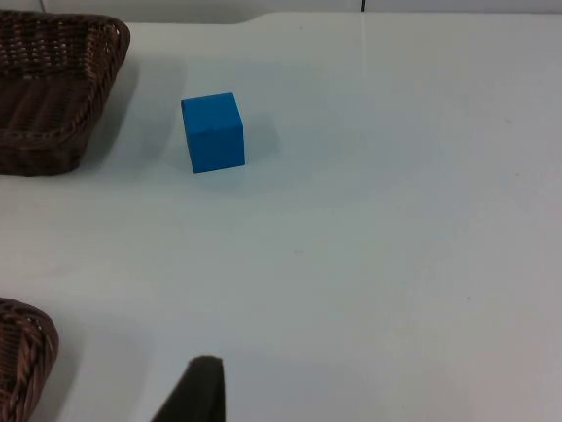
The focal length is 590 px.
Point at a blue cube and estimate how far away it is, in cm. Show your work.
Location: (213, 122)
Endpoints: (209, 97), (220, 169)
Apparent span = √((220 - 209)² + (169 - 97)²) = 73 px
Actual span ≈ 6.6 cm
Distance = focal length · actual span / apparent span = 590 · 6.6 / 73 = 53.3 cm
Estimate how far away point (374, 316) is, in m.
0.444
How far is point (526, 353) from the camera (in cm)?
42.1
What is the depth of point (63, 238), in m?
0.503
